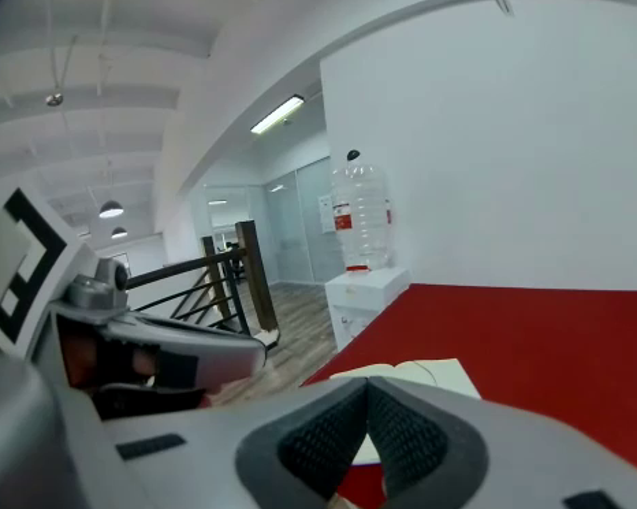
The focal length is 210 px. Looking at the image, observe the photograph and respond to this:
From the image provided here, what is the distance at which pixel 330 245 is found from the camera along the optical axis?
12.899 ft

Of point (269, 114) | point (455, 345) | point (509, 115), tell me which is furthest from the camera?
point (269, 114)

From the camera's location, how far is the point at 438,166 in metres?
0.75

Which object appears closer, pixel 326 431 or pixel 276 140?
pixel 326 431

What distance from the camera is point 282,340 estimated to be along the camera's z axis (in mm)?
2247

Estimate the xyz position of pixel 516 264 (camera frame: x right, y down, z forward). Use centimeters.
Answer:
(76.6, 2.2, 58.2)

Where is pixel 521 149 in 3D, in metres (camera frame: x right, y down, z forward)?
(0.722, -0.424, 0.503)

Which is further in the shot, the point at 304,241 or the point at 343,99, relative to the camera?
the point at 304,241

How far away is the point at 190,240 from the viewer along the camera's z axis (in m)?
4.03

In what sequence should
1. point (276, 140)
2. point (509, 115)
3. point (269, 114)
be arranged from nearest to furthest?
point (509, 115) < point (269, 114) < point (276, 140)

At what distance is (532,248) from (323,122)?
12.590ft

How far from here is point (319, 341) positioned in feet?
6.71

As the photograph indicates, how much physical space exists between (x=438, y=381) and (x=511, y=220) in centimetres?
69.3

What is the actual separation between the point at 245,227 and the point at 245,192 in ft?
10.40

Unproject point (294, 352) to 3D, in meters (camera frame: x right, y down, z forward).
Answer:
(-0.263, 0.957, 1.931)

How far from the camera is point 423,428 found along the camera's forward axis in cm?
5.0

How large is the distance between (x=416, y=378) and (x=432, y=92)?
1.06 meters

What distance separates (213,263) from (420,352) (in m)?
1.87

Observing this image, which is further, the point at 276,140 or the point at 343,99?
the point at 276,140

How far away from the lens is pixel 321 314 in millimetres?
2750

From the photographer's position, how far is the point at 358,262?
86.5 cm

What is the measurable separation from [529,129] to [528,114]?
64mm

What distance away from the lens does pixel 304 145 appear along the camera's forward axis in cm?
387.9
